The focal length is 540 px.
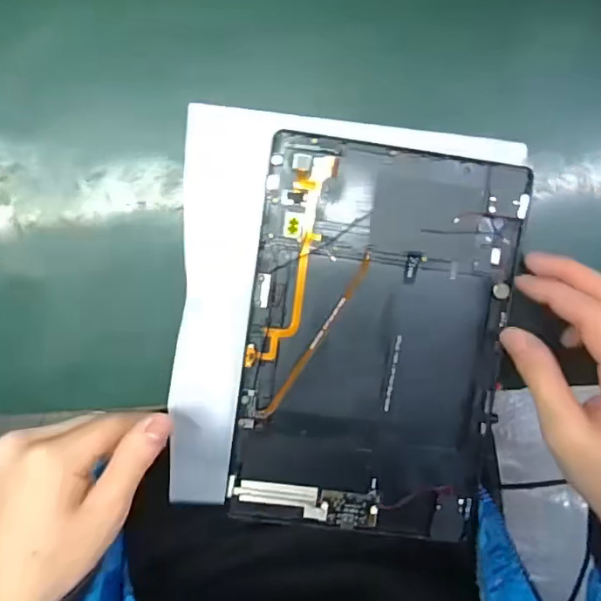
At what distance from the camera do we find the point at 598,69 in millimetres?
326

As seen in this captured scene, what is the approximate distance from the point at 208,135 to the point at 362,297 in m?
0.13

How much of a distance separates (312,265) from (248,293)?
0.04 metres

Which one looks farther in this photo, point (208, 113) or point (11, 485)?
point (208, 113)

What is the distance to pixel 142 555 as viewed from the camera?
0.40 metres

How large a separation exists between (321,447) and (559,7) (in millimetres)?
312

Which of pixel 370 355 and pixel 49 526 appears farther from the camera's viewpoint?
pixel 370 355

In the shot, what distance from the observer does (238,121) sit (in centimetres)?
30.8

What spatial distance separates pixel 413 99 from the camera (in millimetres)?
392

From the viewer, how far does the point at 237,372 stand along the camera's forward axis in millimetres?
325

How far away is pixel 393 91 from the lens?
395mm

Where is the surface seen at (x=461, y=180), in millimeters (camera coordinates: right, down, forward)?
(95, -71, 316)

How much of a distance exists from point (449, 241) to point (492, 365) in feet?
0.27

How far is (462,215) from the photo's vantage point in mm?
321

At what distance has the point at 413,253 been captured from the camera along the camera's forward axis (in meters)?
0.32

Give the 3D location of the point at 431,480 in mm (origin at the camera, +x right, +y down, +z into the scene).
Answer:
(82, 113, 339)

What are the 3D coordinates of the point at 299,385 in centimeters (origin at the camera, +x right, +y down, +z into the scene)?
(0.0, 5.2, 33.0)

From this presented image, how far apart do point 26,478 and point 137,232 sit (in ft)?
0.47

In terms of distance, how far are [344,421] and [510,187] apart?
0.17 meters

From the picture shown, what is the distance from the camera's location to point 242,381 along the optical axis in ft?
1.07

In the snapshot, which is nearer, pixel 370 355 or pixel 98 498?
pixel 98 498
